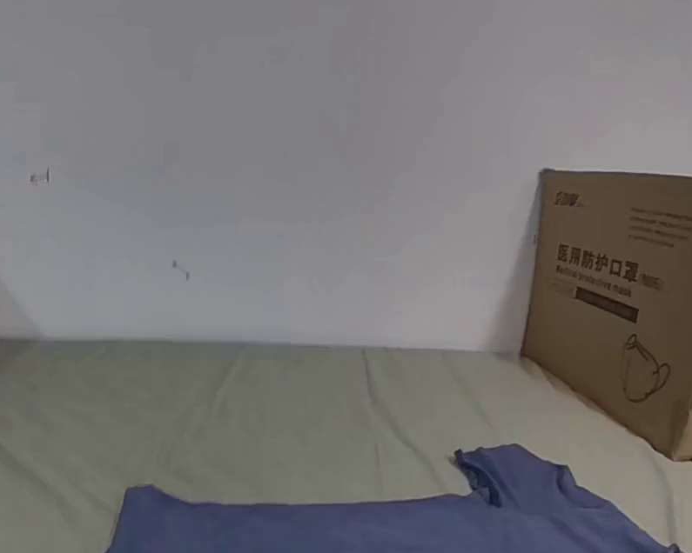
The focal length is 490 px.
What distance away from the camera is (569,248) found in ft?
3.888

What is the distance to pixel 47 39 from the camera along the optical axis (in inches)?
36.15

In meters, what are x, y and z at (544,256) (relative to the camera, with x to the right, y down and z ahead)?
(0.531, -0.065, 1.284)

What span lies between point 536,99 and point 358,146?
0.531m

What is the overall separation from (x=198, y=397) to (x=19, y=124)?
30.03 inches

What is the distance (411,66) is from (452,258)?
47.3cm

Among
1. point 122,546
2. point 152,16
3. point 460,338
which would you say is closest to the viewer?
point 122,546

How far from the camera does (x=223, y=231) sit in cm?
109.8

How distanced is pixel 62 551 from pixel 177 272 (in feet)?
2.573

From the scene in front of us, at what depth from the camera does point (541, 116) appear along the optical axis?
1266 mm

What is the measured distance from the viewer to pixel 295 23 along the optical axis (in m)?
1.067

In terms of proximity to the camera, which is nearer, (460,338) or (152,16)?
(152,16)

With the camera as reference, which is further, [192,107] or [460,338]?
[460,338]

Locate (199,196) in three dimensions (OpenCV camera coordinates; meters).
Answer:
(-0.318, -0.186, 1.072)

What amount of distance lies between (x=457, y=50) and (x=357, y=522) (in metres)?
1.101

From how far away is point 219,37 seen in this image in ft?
3.373

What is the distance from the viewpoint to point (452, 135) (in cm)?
120.7

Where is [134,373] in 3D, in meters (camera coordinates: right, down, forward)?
(-0.390, 0.178, 0.847)

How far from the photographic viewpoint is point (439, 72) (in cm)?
117.3

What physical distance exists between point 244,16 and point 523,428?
1.013 metres

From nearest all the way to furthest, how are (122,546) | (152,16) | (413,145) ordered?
(122,546) → (152,16) → (413,145)

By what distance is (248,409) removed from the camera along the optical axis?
75.4 cm

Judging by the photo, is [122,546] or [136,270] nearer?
[122,546]
